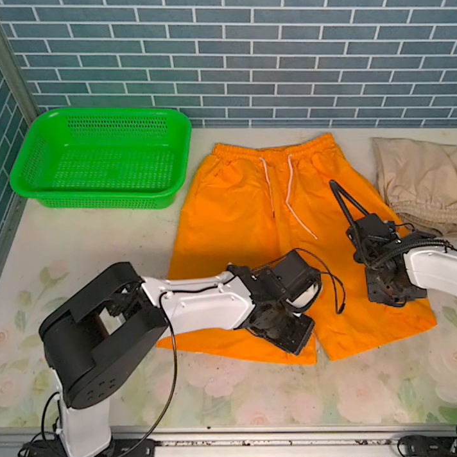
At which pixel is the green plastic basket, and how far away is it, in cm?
(78, 158), 118.2 cm
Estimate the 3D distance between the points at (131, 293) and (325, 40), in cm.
77.2
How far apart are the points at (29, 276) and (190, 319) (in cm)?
57.4
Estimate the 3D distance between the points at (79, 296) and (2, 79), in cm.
81.3
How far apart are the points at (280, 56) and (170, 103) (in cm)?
31.3
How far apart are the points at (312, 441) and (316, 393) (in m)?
0.073
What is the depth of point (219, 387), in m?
0.838
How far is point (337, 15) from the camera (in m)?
1.028
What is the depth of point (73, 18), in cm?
104.1
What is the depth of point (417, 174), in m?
1.097
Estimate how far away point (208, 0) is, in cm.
100.3
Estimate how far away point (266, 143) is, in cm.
122.6
